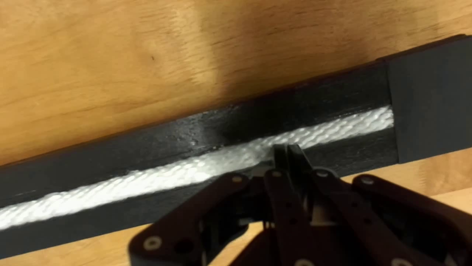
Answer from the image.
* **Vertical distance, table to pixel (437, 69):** 5.8 centimetres.
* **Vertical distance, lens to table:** 21.1 centimetres.
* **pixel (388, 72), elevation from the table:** 5.7 centimetres.
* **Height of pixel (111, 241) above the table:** 0.0 centimetres.
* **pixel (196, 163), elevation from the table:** 5.6 centimetres.
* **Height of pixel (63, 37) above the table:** 0.0 centimetres.
